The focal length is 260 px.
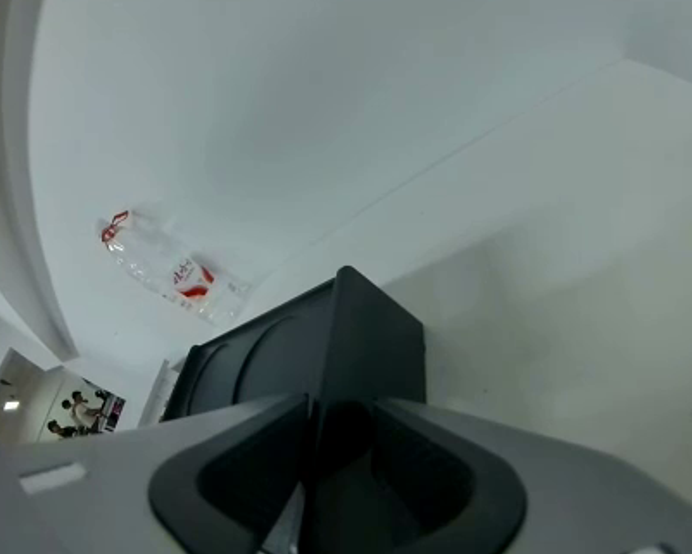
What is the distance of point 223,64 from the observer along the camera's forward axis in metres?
0.21

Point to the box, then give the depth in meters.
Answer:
(354, 313), 0.138 meters

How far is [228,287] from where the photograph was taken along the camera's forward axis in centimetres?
47.4

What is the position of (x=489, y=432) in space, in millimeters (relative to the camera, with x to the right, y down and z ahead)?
(43, 47, 67)

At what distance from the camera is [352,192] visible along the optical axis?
33.3 centimetres

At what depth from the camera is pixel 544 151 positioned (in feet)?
0.59

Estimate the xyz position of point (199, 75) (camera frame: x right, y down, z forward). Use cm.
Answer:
(-16.2, -22.4, 22.1)

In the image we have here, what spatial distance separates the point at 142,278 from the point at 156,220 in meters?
0.11

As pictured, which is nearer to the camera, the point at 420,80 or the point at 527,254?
the point at 527,254

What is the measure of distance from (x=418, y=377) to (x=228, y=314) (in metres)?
0.41

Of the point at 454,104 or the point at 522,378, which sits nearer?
the point at 522,378

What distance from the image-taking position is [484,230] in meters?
0.19

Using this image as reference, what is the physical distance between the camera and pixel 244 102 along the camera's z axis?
0.25m

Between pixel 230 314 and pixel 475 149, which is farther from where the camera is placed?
pixel 230 314

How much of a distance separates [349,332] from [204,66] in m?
0.31

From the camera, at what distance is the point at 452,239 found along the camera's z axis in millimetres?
208

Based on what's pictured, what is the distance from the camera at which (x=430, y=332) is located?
0.579ft

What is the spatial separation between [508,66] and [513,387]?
286 mm
